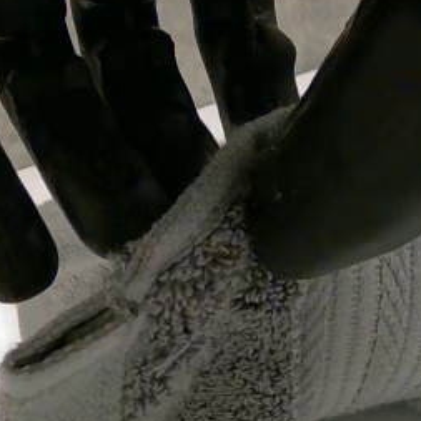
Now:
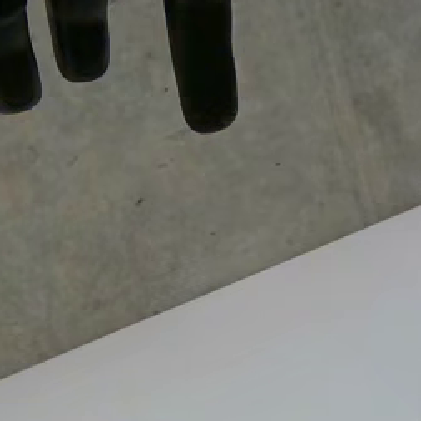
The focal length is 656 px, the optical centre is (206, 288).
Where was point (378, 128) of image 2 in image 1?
out of view
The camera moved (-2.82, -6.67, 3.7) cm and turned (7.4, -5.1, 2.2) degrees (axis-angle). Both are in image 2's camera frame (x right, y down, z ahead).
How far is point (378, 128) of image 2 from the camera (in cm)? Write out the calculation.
Match in image 1: out of view, so can't triangulate
Depth ≈ 61.4 cm
